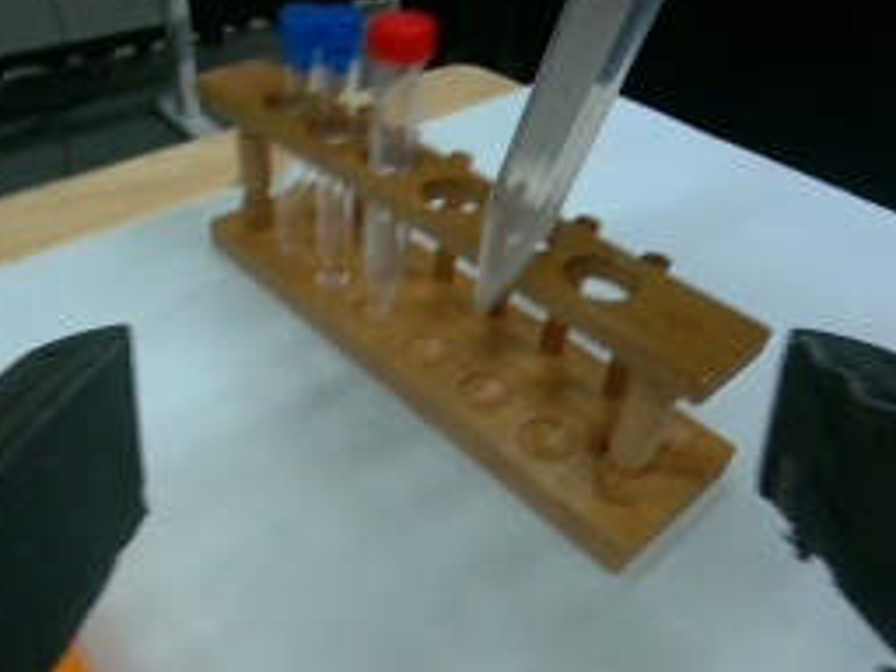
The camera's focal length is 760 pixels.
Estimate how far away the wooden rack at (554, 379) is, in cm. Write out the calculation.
Physical size ~ 25.3 cm
Edges: (225, 66), (717, 475)
Size in pixels = sqrt((717 - 225)**2 + (475 - 66)**2) = 640 px
Depth = focal length * physical size / size in pixels = 760 * 25.3 / 640 = 30.0 cm
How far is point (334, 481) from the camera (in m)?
0.267
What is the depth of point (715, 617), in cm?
23.3
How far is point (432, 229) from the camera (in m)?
0.244
